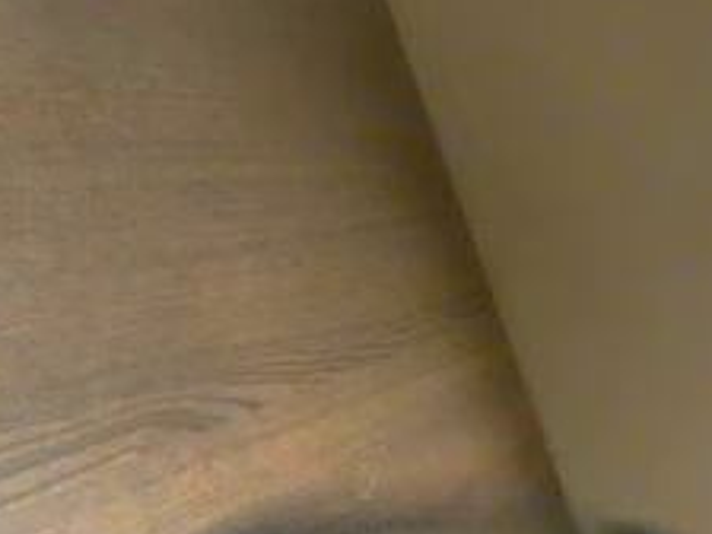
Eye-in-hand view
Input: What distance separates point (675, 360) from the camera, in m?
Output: 0.843m.
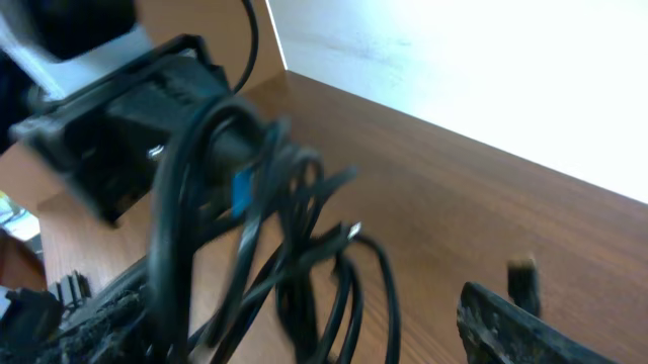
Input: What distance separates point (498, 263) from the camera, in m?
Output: 0.475m.
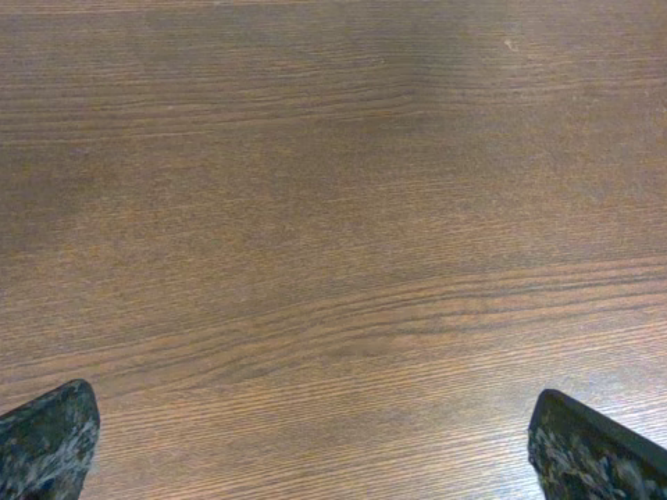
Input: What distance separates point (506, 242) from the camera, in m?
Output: 0.328m.
